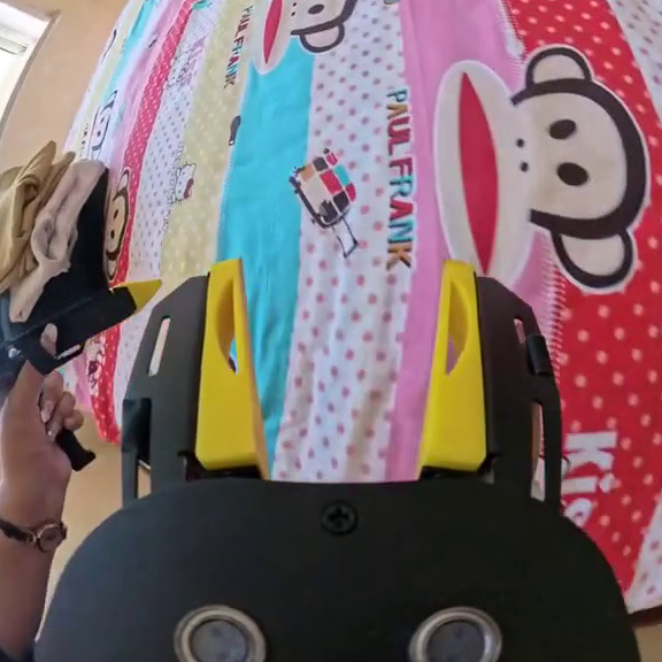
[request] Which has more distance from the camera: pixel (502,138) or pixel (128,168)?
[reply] Pixel (128,168).
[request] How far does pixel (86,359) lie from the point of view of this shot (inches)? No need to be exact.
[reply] ~18 inches.
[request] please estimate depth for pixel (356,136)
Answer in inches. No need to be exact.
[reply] ~9 inches.
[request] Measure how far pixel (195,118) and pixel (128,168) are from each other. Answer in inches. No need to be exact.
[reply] ~7 inches.
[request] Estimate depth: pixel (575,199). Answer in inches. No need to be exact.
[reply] ~6 inches.
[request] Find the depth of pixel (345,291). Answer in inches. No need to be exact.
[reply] ~9 inches.
